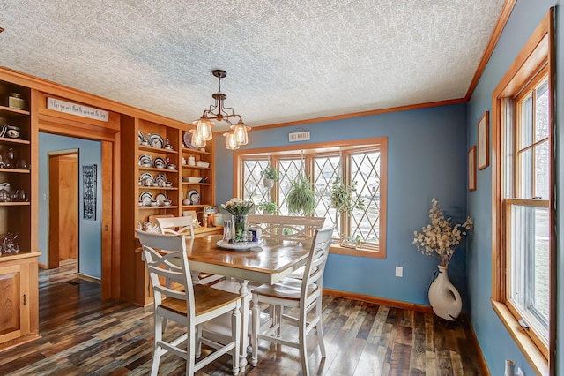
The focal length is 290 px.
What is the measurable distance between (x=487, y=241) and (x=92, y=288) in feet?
14.6

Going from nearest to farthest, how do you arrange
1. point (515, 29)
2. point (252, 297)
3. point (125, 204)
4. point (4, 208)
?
point (515, 29), point (252, 297), point (4, 208), point (125, 204)

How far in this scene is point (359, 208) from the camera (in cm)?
363

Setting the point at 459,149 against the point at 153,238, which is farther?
the point at 459,149

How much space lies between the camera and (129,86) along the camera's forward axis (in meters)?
2.71

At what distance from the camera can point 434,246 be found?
9.48 ft

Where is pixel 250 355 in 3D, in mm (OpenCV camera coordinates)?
(-244, 1305, 2271)

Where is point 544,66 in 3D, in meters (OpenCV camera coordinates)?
(1.16, -0.54, 1.29)

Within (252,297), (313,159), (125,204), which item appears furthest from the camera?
(313,159)

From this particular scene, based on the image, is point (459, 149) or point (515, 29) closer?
point (515, 29)

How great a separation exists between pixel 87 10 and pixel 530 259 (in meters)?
2.70

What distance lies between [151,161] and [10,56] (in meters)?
1.77

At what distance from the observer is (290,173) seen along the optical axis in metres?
4.22

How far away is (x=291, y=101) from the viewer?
10.2 feet

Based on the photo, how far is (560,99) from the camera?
1.00 meters

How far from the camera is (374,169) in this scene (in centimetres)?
360

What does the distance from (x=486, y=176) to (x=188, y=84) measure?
254cm

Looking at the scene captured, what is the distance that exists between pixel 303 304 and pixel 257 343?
1.88 ft

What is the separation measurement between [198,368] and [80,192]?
3.52 m

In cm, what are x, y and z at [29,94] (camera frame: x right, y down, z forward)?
(-225, -83, 259)

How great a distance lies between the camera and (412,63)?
7.30 ft

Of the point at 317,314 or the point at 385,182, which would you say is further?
the point at 385,182

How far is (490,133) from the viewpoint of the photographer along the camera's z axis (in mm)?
1971
